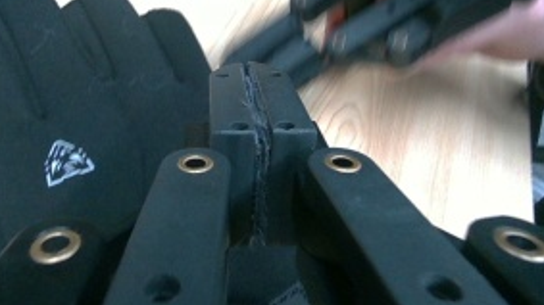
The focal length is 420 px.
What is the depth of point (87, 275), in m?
0.055
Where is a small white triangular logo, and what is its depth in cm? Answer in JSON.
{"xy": [68, 162], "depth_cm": 16.3}
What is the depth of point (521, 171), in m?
0.246
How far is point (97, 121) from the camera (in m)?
0.176
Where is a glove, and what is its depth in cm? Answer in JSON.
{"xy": [72, 85], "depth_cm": 18.1}
